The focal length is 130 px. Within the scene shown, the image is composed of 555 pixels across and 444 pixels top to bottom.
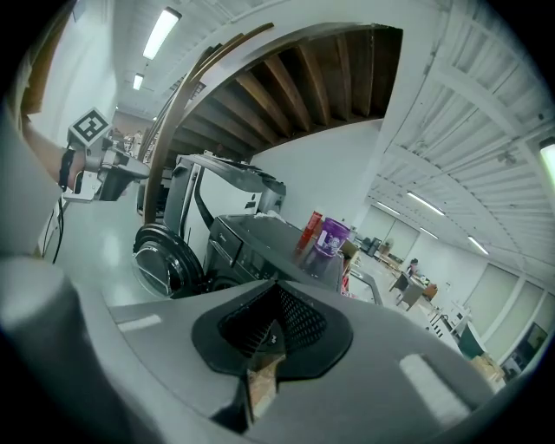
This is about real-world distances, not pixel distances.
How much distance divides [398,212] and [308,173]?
213.60 inches

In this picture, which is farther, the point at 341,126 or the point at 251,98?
the point at 341,126

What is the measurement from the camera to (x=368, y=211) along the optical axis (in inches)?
209.61

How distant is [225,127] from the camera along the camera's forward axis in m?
1.32

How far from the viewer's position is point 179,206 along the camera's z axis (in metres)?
0.81

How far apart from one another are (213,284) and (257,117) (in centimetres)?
171.2

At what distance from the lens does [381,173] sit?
282.6 cm

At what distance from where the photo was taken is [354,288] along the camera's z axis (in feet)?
3.30

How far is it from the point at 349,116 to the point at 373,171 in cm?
91.9

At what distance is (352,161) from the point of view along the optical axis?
1506 millimetres

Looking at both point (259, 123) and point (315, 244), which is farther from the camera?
point (259, 123)

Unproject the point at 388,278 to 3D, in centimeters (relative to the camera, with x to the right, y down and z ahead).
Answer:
(412.7, 232.9, 377.8)

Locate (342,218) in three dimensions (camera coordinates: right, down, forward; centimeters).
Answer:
(87.1, 1.7, 167.2)

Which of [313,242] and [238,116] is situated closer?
[313,242]

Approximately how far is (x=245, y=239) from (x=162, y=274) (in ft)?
1.46

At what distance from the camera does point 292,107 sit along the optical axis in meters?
1.15

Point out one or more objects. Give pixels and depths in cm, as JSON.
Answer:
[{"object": "door", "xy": [165, 261], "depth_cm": 47.9}]

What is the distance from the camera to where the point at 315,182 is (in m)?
1.74
